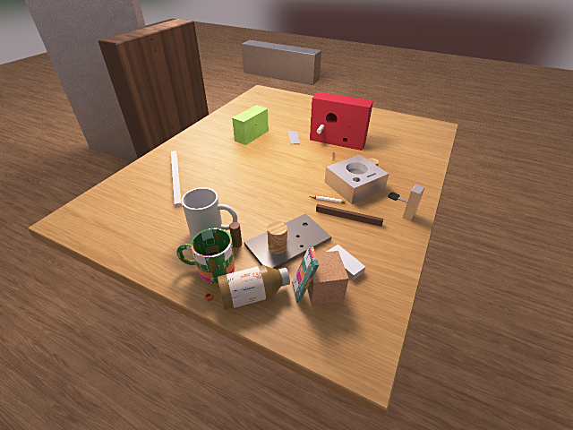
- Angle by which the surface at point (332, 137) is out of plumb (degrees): 0
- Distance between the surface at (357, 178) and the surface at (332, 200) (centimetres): 7.8
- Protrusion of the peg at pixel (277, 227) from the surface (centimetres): 5.2
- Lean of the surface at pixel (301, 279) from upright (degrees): 16
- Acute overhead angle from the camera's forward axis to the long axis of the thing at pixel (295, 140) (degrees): 6
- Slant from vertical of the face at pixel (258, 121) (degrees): 0
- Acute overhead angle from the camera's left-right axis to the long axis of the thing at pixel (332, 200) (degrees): 14
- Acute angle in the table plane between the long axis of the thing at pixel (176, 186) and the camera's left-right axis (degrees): 73
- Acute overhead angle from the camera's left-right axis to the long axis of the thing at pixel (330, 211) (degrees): 19
